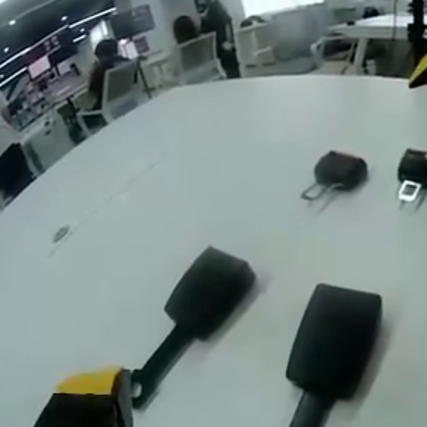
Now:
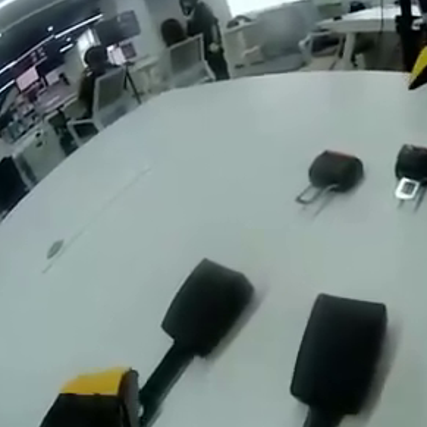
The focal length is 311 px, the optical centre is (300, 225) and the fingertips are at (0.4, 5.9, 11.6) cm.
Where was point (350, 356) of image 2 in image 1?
[345, 343]
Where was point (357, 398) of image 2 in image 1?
[350, 383]
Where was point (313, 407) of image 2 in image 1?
[307, 391]
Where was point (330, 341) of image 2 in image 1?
[327, 328]
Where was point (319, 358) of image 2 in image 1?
[315, 345]
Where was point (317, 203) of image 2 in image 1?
[322, 200]
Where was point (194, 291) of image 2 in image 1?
[197, 278]
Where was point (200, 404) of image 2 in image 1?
[197, 385]
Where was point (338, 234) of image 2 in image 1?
[340, 229]
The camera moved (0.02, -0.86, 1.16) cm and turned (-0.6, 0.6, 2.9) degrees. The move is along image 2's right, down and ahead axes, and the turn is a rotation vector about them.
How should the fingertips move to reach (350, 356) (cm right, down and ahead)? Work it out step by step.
Same point in image 1: (345, 343)
Lens distortion: too large to triangulate
Depth ≈ 17.5 cm
Right of the camera ≈ 3.0 cm
Down from the camera ≈ 7.9 cm
Offset = (right, down, depth) - fingertips = (3.0, 7.9, 17.5) - (0.4, 5.9, 11.6) = (2.6, 2.0, 5.9) cm
If I closed now, would that point be between the fingertips? no
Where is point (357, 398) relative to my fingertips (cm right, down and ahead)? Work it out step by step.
Same point in image 1: (350, 383)
Lens distortion: too large to triangulate
Depth ≈ 16.3 cm
Right of the camera ≈ 3.4 cm
Down from the camera ≈ 10.3 cm
Offset = (right, down, depth) - fingertips = (3.4, 10.3, 16.3) - (0.4, 5.9, 11.6) = (3.0, 4.4, 4.7) cm
If I closed now, would that point be between the fingertips? no
